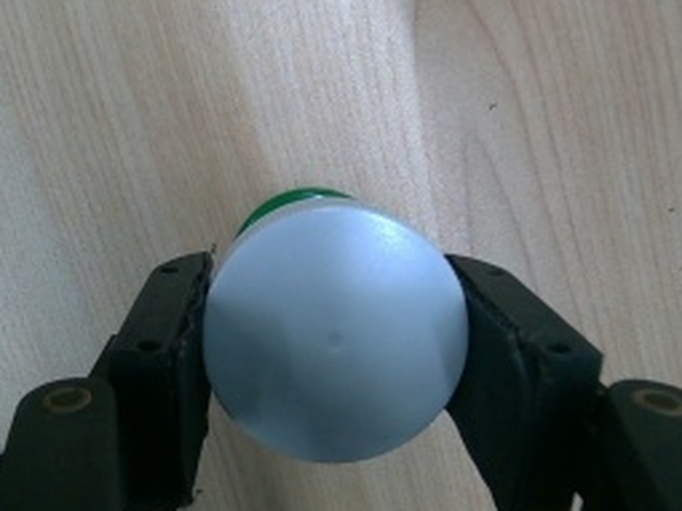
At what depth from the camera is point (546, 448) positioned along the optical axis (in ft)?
0.247

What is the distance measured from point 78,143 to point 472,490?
0.425ft

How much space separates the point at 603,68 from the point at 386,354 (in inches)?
3.66

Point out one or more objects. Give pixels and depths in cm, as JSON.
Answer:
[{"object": "small round container", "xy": [332, 343], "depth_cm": 8.5}, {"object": "wooden table", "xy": [576, 113], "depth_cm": 13.9}]

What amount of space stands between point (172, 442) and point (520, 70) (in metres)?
0.110

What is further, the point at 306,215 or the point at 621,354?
the point at 621,354

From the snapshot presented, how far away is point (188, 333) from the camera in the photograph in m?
0.077

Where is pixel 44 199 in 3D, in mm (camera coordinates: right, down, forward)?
(-69, -13, 128)

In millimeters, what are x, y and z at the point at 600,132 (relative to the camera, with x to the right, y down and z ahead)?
(59, -28, 141)

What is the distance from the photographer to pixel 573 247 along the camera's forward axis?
14.5cm

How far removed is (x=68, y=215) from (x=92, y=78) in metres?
0.032

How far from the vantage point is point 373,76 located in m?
0.133

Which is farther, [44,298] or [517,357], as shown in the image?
[44,298]

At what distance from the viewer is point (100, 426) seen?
61 millimetres

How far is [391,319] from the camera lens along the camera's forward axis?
0.086 meters

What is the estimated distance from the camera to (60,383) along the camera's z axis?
68mm

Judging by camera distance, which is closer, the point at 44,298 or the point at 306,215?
the point at 306,215

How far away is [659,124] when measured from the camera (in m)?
0.142
